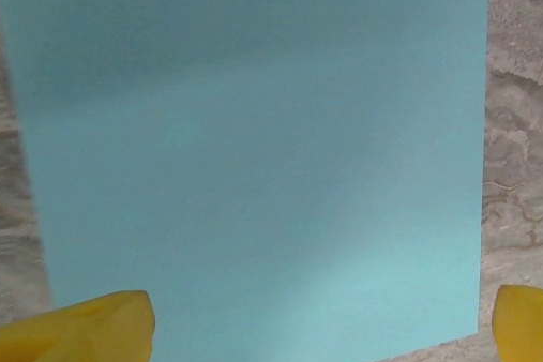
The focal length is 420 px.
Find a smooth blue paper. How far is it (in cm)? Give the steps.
Position in the image: (251, 115)
Edge pixels: (28, 168), (481, 182)
Span in pixels = √((481 − 28)² + (182 − 168)²) = 453 px
Real span ≈ 19.8 cm
Distance from the camera = focal length × real span / span in pixels = 420 × 19.8 / 453 = 18.4 cm
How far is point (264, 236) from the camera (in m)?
0.182
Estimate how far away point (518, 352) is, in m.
0.083
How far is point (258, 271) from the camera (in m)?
0.184
